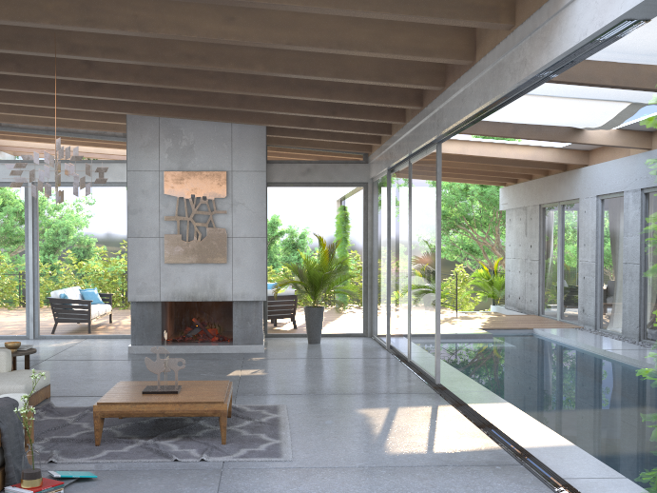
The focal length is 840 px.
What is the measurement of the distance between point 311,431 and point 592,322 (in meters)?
10.0

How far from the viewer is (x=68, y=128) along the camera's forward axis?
14353mm

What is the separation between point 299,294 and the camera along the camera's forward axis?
13.4 m

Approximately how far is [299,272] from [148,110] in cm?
385

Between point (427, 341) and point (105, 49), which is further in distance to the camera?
point (427, 341)

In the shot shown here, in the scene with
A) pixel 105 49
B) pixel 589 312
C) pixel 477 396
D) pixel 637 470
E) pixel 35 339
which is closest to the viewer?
pixel 637 470

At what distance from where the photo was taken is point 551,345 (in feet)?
45.6

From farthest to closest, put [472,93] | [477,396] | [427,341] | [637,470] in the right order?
[427,341] > [477,396] > [472,93] > [637,470]

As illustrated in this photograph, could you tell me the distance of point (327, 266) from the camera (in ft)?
45.6

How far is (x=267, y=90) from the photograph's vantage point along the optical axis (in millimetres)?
9498

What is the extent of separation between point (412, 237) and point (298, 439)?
490 centimetres

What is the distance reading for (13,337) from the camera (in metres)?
14.2

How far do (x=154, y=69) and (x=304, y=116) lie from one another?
2.95 meters

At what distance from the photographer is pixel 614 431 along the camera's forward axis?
294 inches

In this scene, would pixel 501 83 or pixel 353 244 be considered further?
pixel 353 244

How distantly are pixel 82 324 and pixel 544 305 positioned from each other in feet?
32.8

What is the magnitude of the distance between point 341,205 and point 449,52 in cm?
752

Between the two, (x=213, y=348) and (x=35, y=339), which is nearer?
(x=213, y=348)

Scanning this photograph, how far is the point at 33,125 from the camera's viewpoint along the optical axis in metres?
13.8

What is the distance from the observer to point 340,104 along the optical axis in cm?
1073

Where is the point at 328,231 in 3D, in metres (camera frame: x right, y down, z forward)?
(0.00, -0.25, 14.67)

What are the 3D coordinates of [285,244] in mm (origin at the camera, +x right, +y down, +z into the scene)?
(-744, -38, 14614)

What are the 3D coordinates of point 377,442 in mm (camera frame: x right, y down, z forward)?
(397, 1572, 6742)
